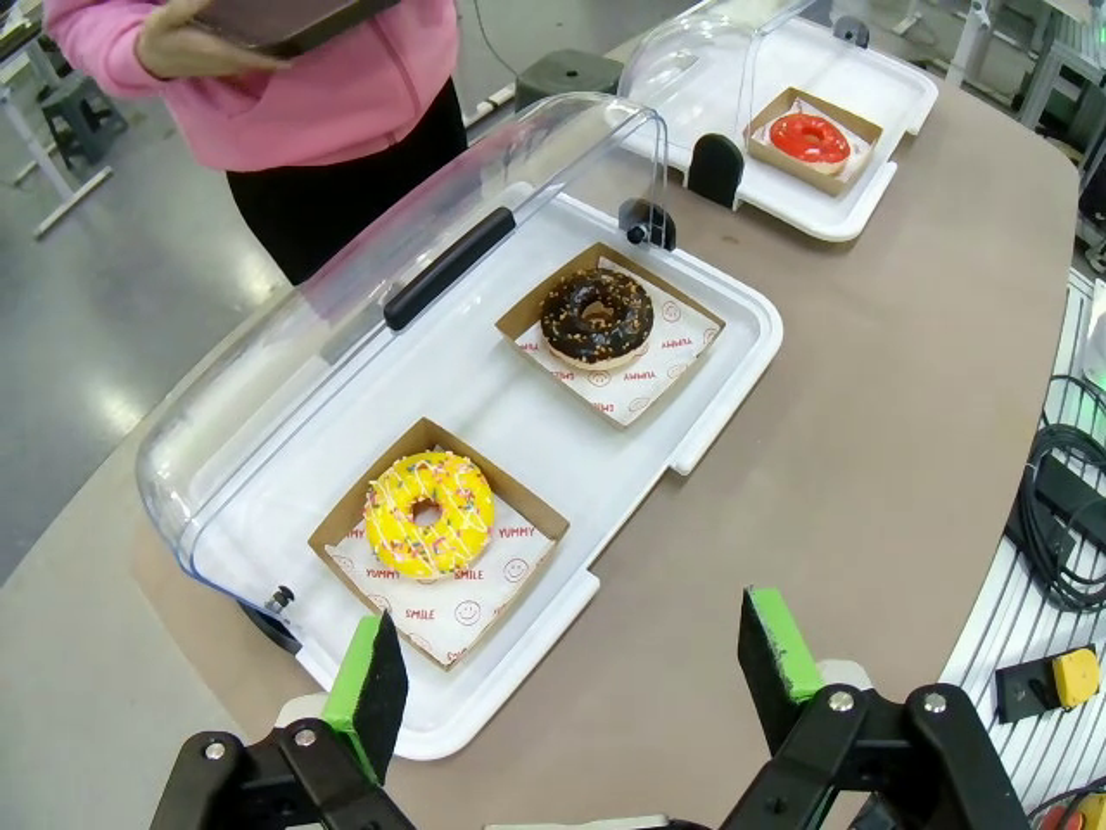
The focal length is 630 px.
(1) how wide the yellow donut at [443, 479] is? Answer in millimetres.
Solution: 90 millimetres
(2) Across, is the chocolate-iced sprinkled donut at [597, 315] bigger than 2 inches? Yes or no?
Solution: yes
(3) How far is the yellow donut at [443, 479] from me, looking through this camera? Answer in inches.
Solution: About 17.1 inches from the camera.
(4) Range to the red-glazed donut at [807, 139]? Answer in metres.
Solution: It's about 0.598 metres away.
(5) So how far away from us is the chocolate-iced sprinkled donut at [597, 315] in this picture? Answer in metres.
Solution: I'd estimate 0.502 metres.
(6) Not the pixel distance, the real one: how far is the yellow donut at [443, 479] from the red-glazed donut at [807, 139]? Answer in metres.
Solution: I get 0.526 metres.
